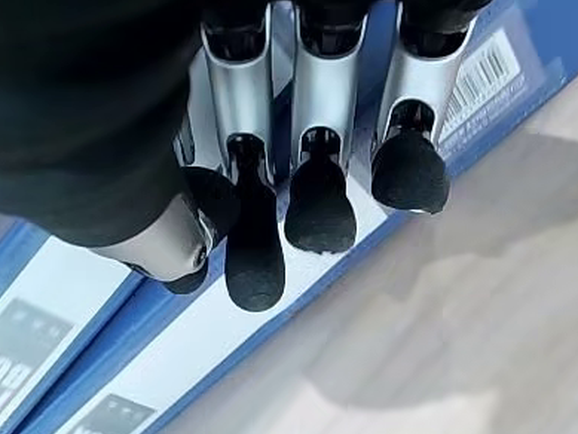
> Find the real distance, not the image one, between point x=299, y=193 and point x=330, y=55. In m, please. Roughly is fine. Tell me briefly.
The distance separating point x=299, y=193 and point x=330, y=55 is roughly 0.03 meters.
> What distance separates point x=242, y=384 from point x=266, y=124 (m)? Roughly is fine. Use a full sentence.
The vector from point x=242, y=384 to point x=266, y=124 has a length of 0.11 meters.
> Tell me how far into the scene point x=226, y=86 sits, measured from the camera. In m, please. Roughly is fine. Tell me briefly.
The camera depth at point x=226, y=86 is 0.11 meters.
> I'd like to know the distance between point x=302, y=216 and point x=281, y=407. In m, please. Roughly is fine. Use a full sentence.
Point x=281, y=407 lies at a distance from point x=302, y=216 of about 0.10 meters.
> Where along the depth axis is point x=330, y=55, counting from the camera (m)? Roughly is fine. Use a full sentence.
The estimated depth of point x=330, y=55 from the camera is 0.11 meters.
